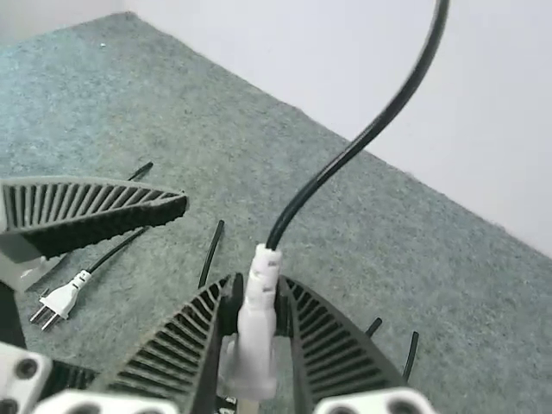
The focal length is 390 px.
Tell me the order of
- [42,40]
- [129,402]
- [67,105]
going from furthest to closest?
[42,40]
[67,105]
[129,402]

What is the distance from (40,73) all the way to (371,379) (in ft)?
1.869

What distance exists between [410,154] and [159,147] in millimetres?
311

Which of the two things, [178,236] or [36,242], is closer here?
[36,242]

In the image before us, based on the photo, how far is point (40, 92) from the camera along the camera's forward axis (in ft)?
1.559

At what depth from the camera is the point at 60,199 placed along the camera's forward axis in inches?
5.57

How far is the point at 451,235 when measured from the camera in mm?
432

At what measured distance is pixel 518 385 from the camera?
332 mm

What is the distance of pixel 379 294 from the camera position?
1.207 ft

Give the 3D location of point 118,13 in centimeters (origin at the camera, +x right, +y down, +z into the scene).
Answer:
(-26.9, -31.8, 63.8)

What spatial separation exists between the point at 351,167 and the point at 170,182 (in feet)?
0.702

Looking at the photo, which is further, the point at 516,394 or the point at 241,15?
the point at 241,15

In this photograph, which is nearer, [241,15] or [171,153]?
[171,153]

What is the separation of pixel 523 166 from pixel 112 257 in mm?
435

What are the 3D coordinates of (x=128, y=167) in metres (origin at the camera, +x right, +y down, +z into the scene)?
(-0.165, -0.043, 0.416)

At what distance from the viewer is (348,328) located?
0.324ft

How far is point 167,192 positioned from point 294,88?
432 millimetres

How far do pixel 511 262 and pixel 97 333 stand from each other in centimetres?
41.3

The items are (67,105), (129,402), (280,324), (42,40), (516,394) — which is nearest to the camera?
(129,402)

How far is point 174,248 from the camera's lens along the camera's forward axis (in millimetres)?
363

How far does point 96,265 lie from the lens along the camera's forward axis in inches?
13.43

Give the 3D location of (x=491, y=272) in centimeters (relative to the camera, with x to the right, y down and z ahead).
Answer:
(21.7, 6.8, 40.9)

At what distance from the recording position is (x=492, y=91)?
15.92 inches
